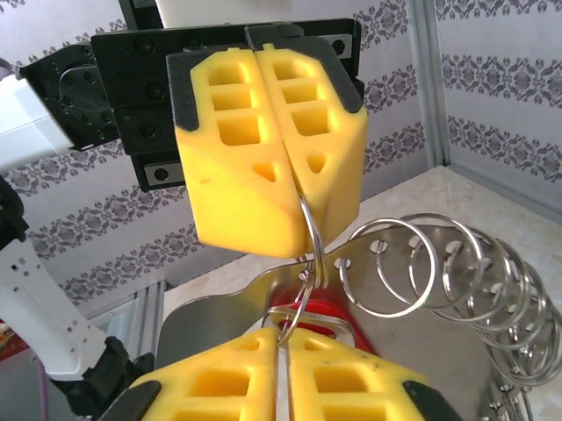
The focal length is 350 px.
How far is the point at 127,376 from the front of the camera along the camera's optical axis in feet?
1.698

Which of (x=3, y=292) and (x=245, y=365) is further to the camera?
(x=3, y=292)

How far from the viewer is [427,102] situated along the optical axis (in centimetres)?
77.2

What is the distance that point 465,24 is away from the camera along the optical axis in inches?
24.13

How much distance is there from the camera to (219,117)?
8.8cm

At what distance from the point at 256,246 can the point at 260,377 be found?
0.031 m

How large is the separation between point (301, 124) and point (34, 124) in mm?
218

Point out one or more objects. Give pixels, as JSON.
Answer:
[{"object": "key", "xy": [309, 314]}]

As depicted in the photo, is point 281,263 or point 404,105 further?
point 404,105

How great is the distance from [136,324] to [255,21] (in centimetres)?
71.9

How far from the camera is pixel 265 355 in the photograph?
0.073 m

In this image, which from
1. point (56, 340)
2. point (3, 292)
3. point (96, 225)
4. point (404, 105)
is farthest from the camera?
point (404, 105)

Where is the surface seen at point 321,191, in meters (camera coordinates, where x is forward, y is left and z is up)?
(0.077, -0.009, 0.005)

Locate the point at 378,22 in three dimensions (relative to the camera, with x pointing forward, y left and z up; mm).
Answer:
(681, -192, 382)

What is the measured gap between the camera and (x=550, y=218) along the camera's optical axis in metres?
0.578

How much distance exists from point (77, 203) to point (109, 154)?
0.123 m

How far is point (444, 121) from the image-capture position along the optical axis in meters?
0.787

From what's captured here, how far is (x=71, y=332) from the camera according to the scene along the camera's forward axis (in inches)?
16.88
